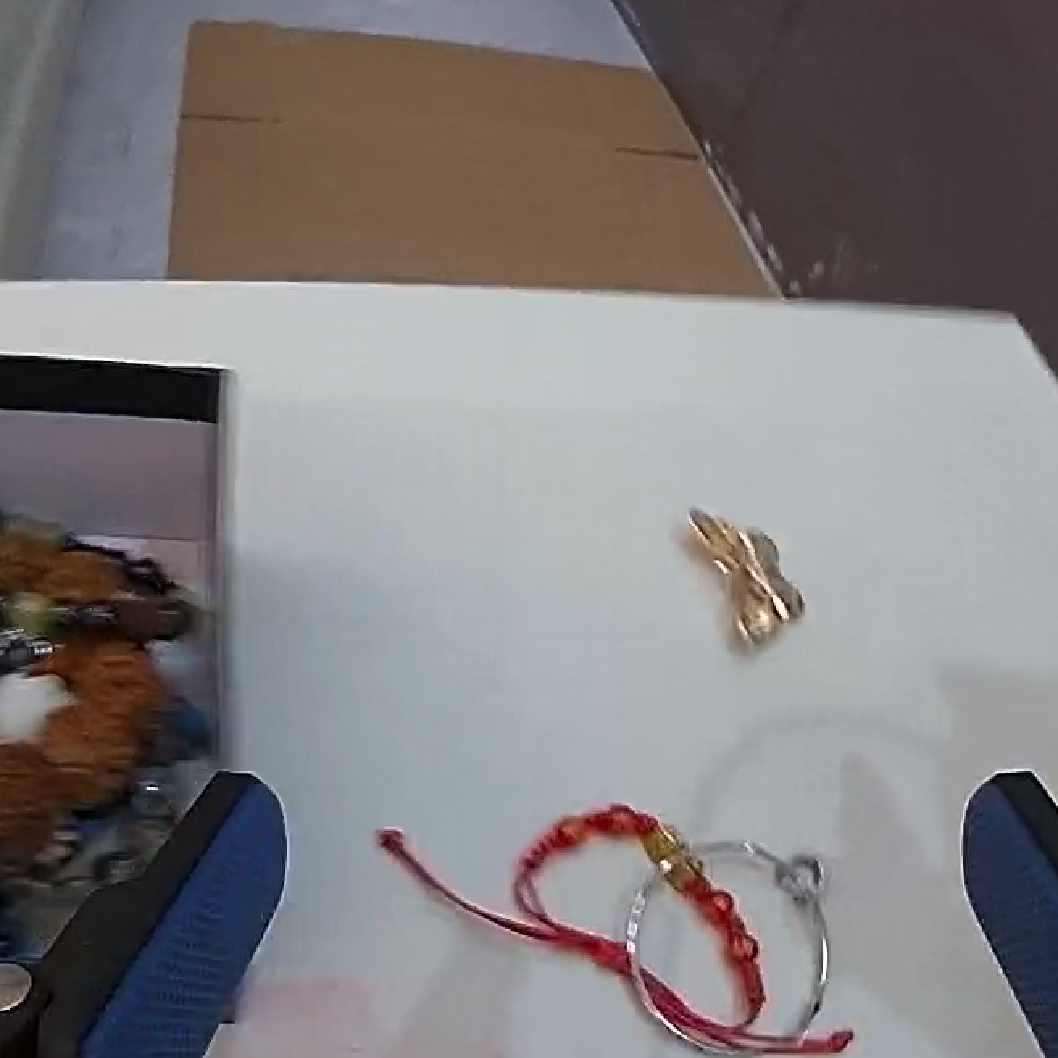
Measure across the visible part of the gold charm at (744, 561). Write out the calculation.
Physical size ≈ 3.6 cm
Endpoints: (727, 520), (777, 636)
Size in pixels = sqrt((777 - 727)^2 + (636 - 520)^2) = 126 px
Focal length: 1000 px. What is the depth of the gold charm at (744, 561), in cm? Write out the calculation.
Distance = focal length * physical size / size in pixels = 1000 * 3.6 / 126 = 28.6 cm
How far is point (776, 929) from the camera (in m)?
0.215
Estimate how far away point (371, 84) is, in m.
1.131
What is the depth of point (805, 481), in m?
0.307
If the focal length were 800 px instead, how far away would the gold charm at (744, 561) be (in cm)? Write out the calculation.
Distance = focal length * physical size / size in pixels = 800 * 3.6 / 126 = 22.9 cm
